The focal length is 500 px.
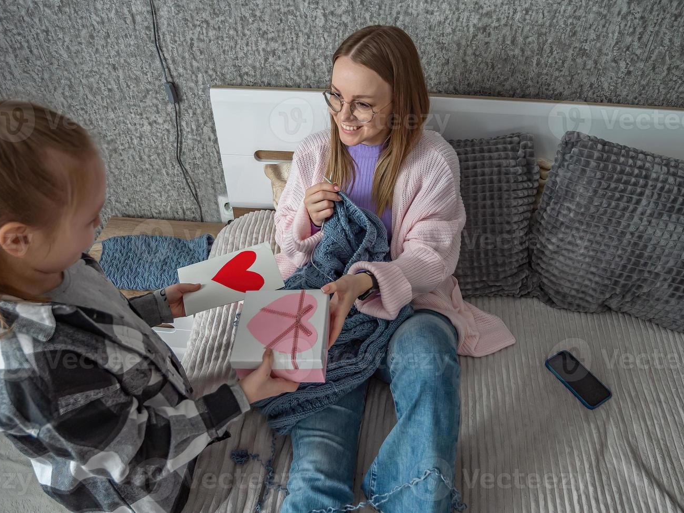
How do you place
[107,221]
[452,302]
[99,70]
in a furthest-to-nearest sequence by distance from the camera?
1. [107,221]
2. [99,70]
3. [452,302]

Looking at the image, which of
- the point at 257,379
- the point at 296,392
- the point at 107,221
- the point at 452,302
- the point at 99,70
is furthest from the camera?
the point at 107,221

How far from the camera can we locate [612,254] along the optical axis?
1.25 meters

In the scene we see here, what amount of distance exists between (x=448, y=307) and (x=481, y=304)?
20 cm

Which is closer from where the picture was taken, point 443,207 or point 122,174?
point 443,207

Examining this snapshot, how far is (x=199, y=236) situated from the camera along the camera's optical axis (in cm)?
166

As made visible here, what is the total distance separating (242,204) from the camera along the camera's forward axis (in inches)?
67.0

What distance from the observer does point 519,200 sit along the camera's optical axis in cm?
132

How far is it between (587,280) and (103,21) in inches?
58.1

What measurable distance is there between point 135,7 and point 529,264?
129cm

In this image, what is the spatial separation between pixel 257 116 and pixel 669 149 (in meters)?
1.14

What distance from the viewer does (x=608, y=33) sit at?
4.22 ft

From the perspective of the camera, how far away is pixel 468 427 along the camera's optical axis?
3.47 feet

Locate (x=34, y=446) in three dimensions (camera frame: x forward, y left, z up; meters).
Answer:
(0.71, 0.44, -0.27)

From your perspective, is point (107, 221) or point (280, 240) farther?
point (107, 221)

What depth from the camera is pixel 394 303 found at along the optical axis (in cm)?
106

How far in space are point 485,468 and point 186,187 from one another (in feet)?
4.23

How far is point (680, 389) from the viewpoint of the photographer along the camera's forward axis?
1146mm

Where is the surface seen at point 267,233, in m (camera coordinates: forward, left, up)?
(1.46, 0.22, 0.07)

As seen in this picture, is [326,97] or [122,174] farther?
[122,174]

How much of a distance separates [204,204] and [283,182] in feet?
1.45

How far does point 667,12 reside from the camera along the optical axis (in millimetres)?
1241

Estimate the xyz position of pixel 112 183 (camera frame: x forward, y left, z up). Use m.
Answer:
(1.74, 0.80, 0.26)
